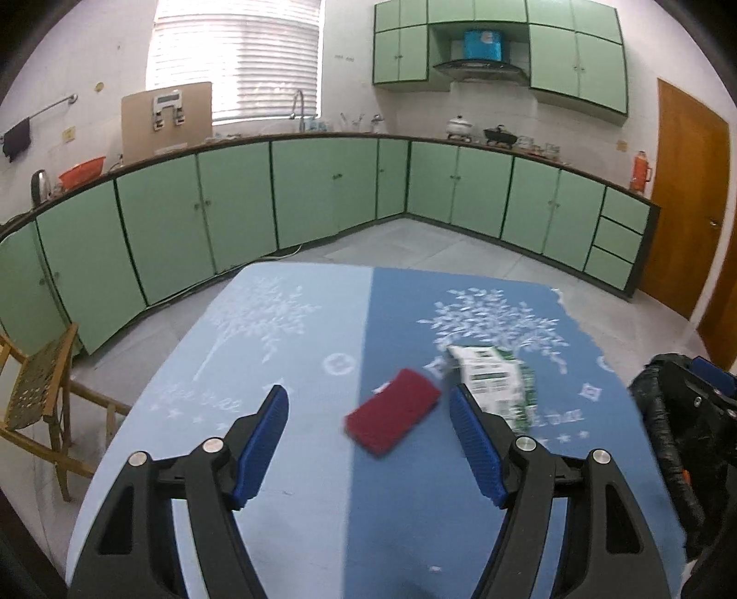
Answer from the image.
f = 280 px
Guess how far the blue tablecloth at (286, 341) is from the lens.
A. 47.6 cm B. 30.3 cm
B. 30.3 cm
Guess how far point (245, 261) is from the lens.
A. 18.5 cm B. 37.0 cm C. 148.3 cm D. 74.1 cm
C. 148.3 cm
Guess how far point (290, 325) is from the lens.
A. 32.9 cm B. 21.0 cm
A. 32.9 cm
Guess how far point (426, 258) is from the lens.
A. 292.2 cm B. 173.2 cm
B. 173.2 cm
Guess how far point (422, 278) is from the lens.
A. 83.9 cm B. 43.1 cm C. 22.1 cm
B. 43.1 cm
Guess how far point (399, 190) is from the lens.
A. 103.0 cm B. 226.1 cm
B. 226.1 cm
